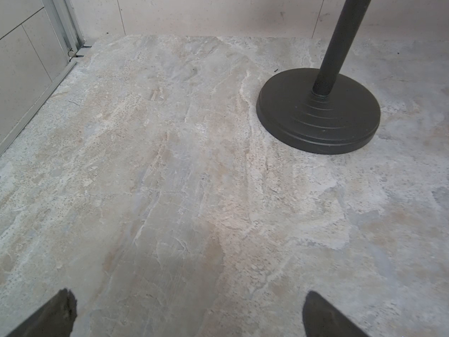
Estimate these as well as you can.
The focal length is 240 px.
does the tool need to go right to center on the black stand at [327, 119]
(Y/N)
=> Y.
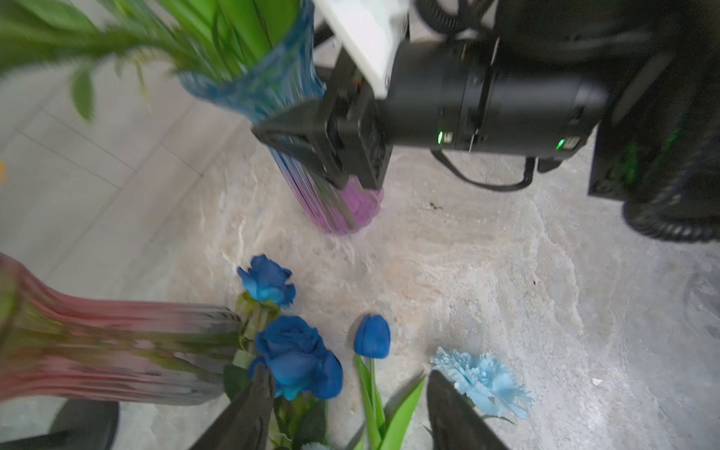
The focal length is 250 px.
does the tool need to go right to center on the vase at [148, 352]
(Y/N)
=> N.
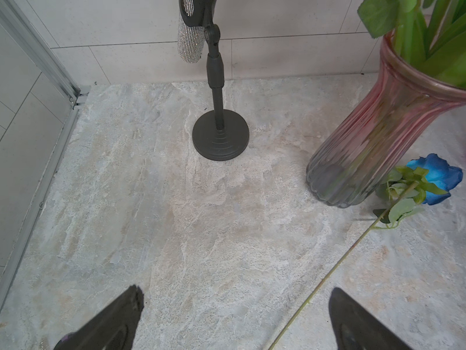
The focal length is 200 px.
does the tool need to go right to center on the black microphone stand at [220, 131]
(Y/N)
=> N.
